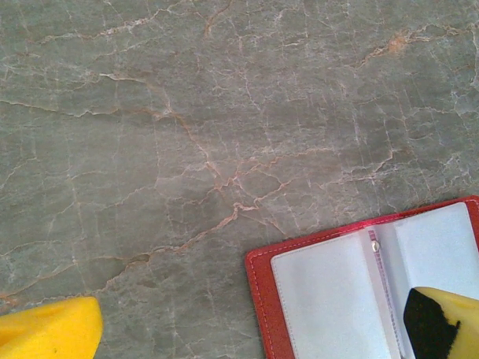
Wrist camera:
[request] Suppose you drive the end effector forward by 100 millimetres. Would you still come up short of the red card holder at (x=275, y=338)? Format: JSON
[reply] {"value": false}
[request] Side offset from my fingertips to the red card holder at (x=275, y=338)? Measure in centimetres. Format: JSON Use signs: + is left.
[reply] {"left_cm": -1.4}
